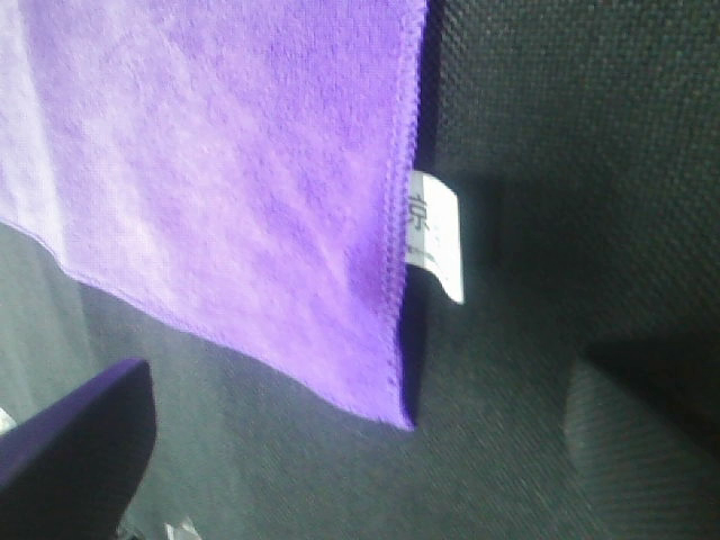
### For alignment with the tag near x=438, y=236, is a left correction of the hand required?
no

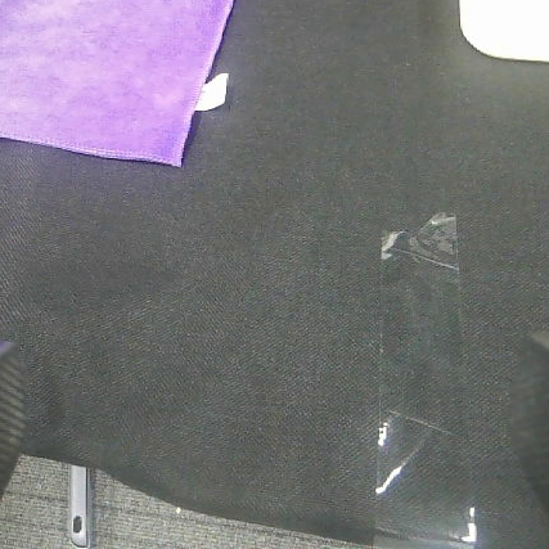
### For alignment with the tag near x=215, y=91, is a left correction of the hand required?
yes

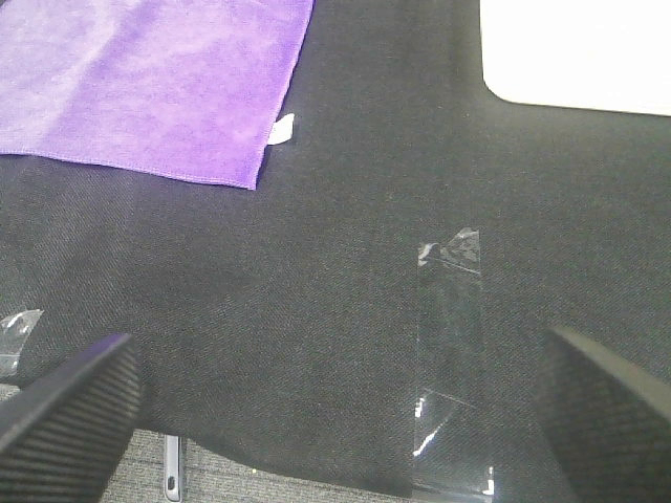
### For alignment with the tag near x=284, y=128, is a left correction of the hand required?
yes

